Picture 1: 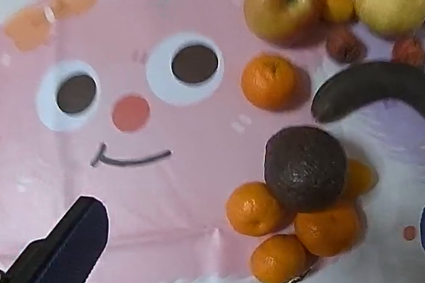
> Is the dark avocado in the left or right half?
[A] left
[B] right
B
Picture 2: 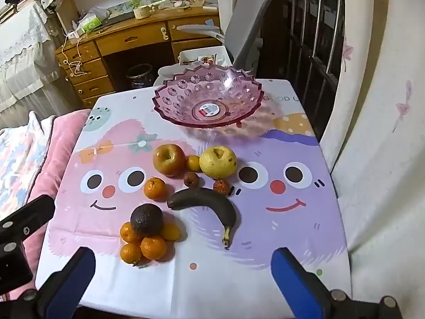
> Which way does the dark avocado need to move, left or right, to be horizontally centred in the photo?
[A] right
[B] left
A
